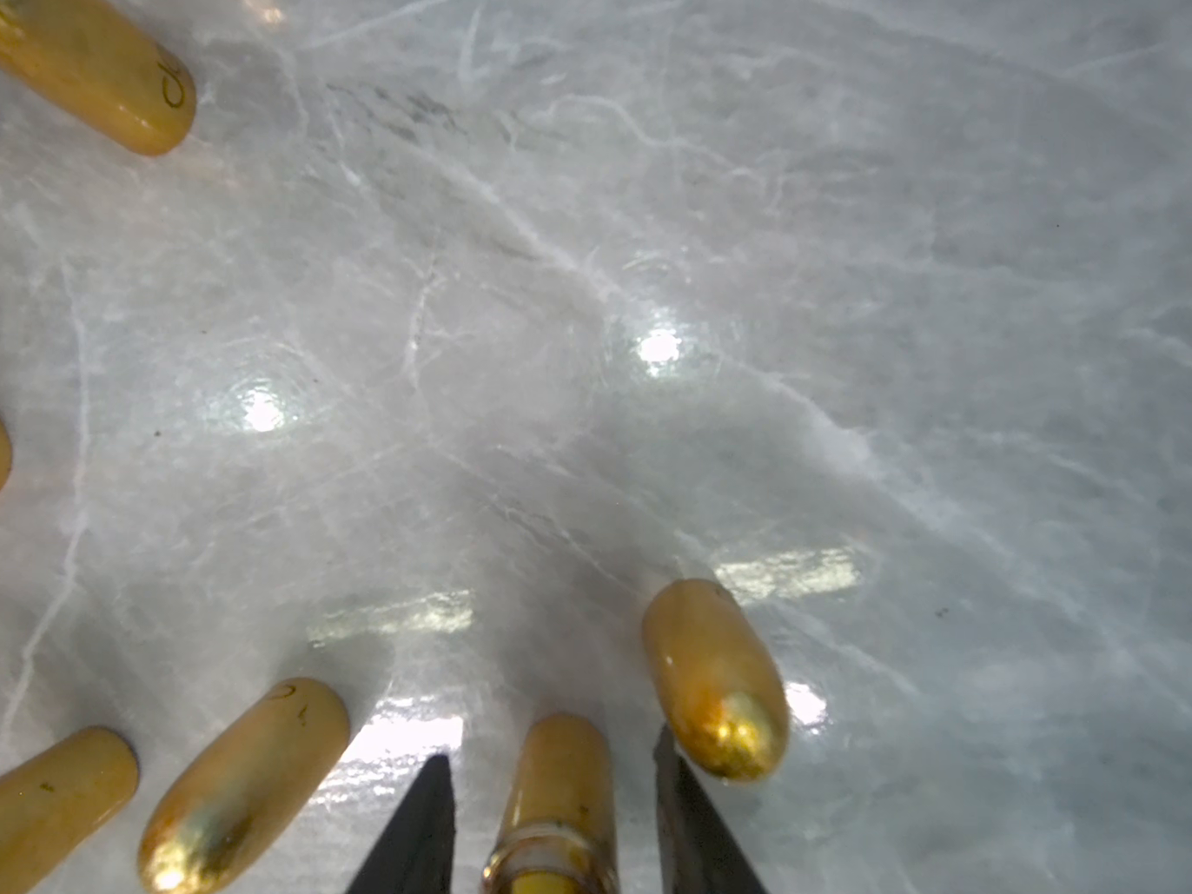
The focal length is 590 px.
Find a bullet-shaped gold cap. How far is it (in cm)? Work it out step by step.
Position in the image: (235, 797)
Edge pixels: (200, 753), (281, 830)
Apparent size = sqrt((281 - 200)**2 + (830 - 753)**2) = 112 px
True size ~ 1.8 cm
Depth = focal length * true size / apparent size = 590 * 1.8 / 112 = 9.5 cm
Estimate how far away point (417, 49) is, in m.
0.112
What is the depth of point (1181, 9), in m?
0.101
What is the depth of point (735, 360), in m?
0.110
